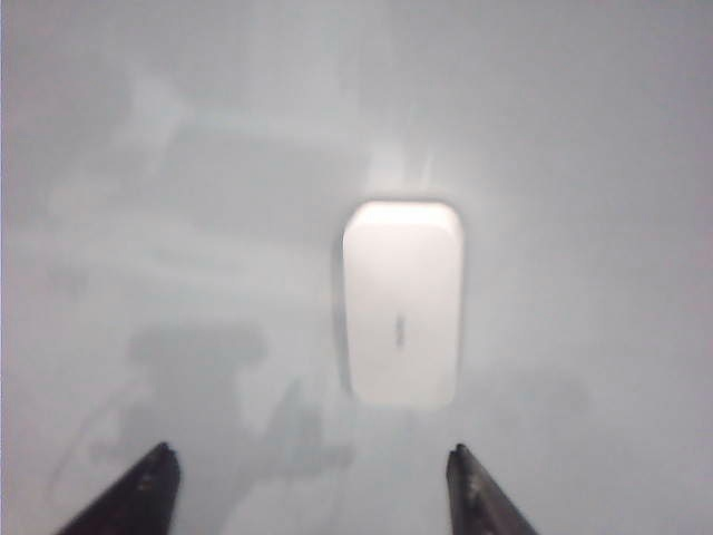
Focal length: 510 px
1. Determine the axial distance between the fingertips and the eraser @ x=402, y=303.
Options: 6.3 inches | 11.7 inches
6.3 inches
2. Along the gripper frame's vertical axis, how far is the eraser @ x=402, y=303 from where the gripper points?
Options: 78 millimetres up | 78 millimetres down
78 millimetres down
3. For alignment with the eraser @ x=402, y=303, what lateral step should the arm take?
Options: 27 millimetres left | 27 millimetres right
27 millimetres right
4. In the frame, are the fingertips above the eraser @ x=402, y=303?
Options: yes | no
no
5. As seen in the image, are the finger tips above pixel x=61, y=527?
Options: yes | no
yes
